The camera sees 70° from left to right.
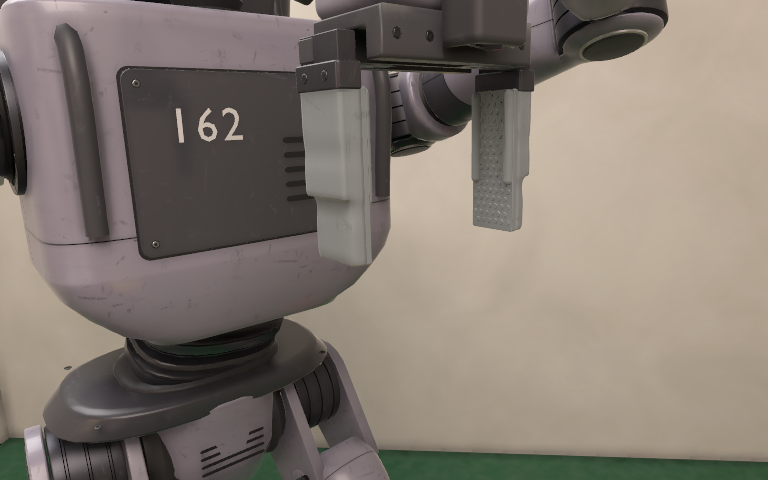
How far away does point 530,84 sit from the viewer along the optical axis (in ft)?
0.933

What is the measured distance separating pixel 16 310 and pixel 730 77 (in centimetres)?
232.9

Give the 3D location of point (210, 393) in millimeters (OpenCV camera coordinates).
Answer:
(-200, 177, 630)

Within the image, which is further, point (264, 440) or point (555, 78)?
point (555, 78)

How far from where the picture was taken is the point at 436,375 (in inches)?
69.23

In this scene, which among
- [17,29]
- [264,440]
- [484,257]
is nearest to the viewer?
[17,29]

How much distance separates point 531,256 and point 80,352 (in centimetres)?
153.9

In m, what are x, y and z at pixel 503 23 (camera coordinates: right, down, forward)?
(0.048, -0.087, 0.220)

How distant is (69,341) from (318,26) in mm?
1985

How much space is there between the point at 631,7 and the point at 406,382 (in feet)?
4.939

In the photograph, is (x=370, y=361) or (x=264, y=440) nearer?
(x=264, y=440)

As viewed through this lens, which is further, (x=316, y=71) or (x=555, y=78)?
(x=555, y=78)

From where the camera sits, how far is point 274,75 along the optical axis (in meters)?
0.484

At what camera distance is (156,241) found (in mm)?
440

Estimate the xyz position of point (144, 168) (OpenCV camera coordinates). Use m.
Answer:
(-0.187, -0.056, 0.427)

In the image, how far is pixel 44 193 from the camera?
0.409 meters

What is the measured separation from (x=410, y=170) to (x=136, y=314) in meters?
1.240

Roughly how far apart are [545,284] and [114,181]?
4.704ft

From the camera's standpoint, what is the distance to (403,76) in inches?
24.92

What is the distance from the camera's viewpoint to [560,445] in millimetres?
1767

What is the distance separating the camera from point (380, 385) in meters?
1.786

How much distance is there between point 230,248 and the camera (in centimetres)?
48.3

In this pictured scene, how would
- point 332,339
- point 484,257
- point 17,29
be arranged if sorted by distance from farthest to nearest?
point 332,339 > point 484,257 > point 17,29
